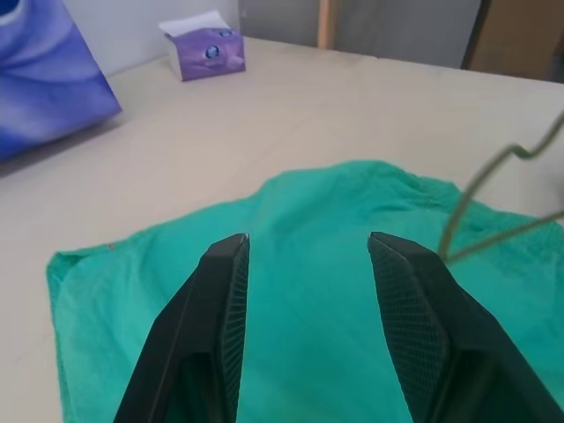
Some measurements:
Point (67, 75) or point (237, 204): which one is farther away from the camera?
Point (67, 75) is the more distant one.

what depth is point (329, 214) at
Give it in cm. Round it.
29 cm, roughly.

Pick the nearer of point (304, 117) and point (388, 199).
Point (388, 199) is in front.

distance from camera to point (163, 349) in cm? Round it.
Its depth is about 6 cm.

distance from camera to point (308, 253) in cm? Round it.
It's roughly 26 cm from the lens.

